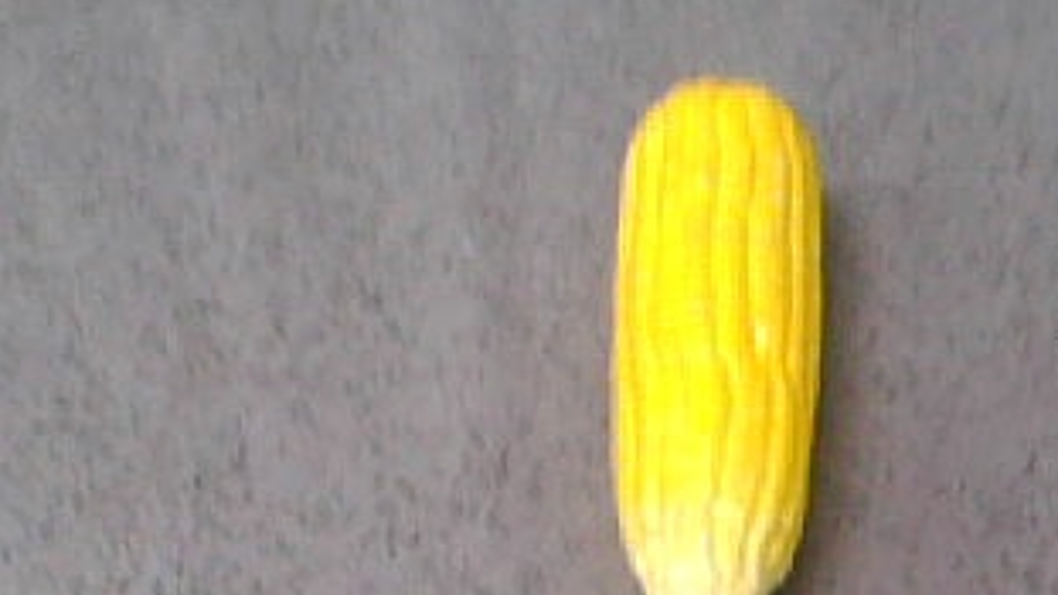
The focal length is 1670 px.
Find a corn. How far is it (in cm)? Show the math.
Position in the image: (716, 249)
Edge pixels: (614, 381), (818, 390)
Size in the image = √((818 - 614)² + (390 - 381)²) = 204 px
Physical size ≈ 4.6 cm
Distance = focal length · physical size / size in the image = 1670 · 4.6 / 204 = 37.7 cm
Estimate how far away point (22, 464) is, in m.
0.406
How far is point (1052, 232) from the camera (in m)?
0.463
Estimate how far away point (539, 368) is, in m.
0.427
